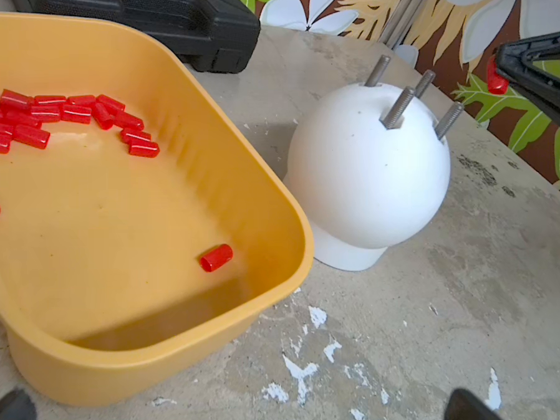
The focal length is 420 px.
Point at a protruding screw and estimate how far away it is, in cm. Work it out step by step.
Location: (391, 120)
Edges: (386, 128), (414, 90)
Span in the image = sqrt((414 - 386)^2 + (128 - 90)^2) = 47 px
Actual span ≈ 2.9 cm
Distance from the camera = focal length * actual span / span in the image = 420 * 2.9 / 47 = 25.9 cm
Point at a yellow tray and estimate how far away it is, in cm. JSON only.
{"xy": [113, 310], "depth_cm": 23.0}
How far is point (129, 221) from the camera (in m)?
0.276
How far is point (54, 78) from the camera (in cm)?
32.0
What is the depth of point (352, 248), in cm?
30.0
